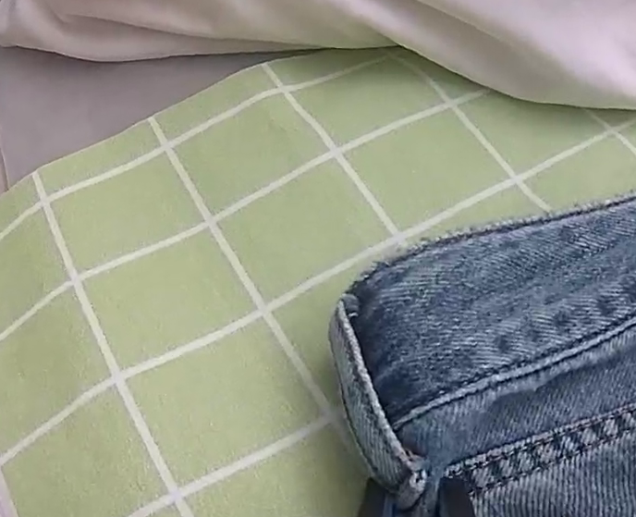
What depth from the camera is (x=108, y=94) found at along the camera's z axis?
236 mm

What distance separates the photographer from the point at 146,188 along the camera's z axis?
0.682 feet

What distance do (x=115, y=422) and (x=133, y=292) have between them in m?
0.038

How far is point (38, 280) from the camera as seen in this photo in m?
0.192

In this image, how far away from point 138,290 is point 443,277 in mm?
83

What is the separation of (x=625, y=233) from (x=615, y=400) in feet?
0.173

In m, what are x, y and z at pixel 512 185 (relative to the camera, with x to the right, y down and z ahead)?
(0.059, -0.023, 0.205)

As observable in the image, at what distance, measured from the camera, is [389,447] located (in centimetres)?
14.0

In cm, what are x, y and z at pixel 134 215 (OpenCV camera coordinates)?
(-5.5, -1.3, 20.2)

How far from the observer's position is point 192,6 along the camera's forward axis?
22.8cm

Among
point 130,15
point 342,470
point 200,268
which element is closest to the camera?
point 342,470

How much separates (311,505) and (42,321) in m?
0.092

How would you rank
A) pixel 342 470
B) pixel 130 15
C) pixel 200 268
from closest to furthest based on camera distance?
pixel 342 470, pixel 200 268, pixel 130 15

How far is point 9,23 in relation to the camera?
24.4cm

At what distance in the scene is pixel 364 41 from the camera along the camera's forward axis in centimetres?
23.0

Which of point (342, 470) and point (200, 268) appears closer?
point (342, 470)

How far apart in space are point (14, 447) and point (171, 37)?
0.149m

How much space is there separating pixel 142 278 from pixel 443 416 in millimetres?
93

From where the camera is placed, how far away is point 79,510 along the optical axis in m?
0.155

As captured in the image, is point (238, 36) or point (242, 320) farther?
point (238, 36)

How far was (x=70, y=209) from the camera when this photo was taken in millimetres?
205

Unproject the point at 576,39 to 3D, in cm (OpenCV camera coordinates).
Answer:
(8.4, -7.5, 21.3)
